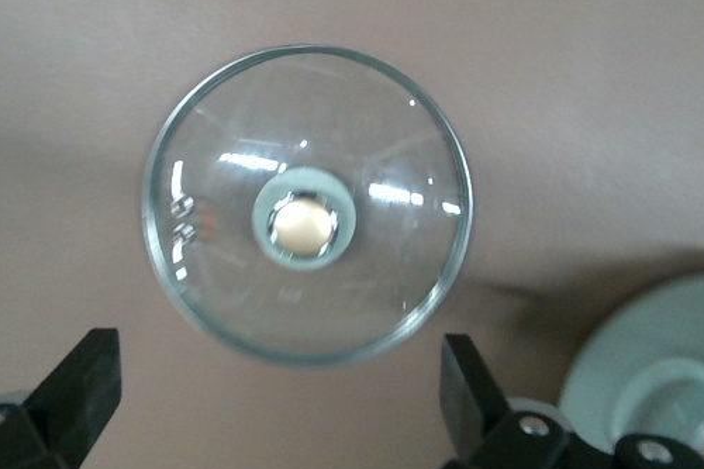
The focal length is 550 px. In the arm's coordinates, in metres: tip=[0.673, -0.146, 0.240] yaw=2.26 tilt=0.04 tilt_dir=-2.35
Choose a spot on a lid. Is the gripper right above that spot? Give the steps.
Lid: at (307, 203)
Going straight down, the gripper lands at: (301, 233)
Gap right in the image ≈ 0.004 m
Gap up in the image ≈ 0.020 m
Image right, in the arm's axes = (cos(yaw), sin(yaw)) = (cos(2.26), sin(2.26)) = (-0.636, 0.772)
Image up, in the arm's axes = (-sin(yaw), cos(yaw)) = (-0.772, -0.636)
Move = gap right × image right + gap up × image up = 0.004 × (-0.636, 0.772) + 0.020 × (-0.772, -0.636) = (-0.018, -0.010) m
New position = tip + move = (0.673, -0.146) + (-0.018, -0.010) = (0.655, -0.156) m
Length of the move = √((-0.018)² + (-0.010)²) = 0.021 m
Lined up (within 0.02 m)? 0.021 ≥ 0.02, so no
